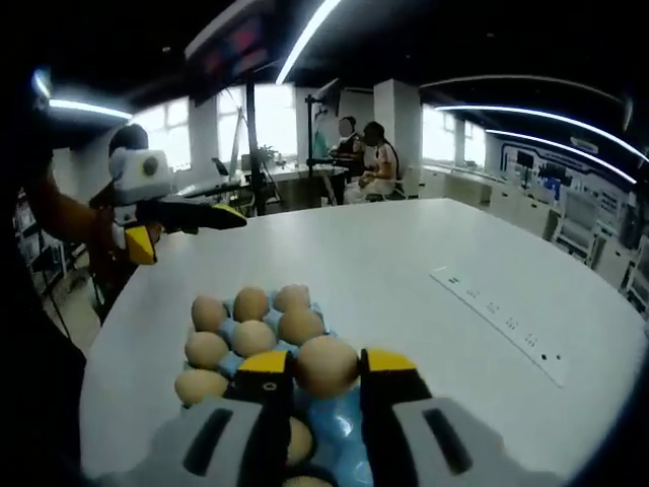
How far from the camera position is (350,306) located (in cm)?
26.3

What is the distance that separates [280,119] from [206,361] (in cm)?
435.5

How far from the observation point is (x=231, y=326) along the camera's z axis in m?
0.183

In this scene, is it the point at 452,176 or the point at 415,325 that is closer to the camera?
the point at 415,325

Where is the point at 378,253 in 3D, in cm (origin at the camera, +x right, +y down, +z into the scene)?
(9.7, 0.5, 39.4)

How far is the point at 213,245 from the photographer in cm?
44.1

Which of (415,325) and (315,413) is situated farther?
(415,325)

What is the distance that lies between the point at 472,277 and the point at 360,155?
89.92 inches

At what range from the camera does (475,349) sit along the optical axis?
17.8 cm

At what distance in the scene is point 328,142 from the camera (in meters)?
1.607

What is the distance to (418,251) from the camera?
0.397 m

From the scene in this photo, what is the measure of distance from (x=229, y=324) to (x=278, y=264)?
7.22 inches

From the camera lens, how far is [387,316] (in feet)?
0.802

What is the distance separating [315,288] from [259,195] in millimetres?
603

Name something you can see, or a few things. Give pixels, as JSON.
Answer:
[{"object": "blue egg tray", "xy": [336, 420]}]

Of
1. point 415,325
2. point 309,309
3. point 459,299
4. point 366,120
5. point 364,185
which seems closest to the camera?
point 309,309

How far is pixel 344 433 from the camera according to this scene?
0.321ft

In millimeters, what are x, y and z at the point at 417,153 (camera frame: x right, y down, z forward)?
(1828, -1973, 3747)
